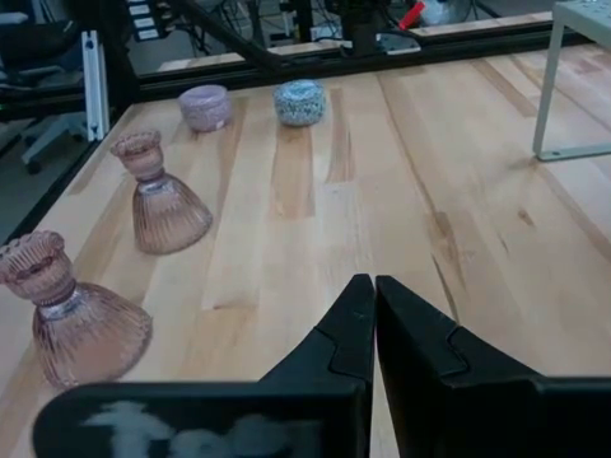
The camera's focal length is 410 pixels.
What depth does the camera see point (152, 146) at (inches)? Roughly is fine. It's 13 inches away.
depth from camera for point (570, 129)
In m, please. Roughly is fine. The camera is 0.41 metres from point (570, 129).
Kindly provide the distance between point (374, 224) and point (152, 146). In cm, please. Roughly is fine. Just about 19 centimetres.
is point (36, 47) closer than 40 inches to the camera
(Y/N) N
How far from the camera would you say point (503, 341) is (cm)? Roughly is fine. Point (503, 341) sits about 24 centimetres away.
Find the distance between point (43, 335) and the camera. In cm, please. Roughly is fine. The camera is 26 centimetres from point (43, 335).
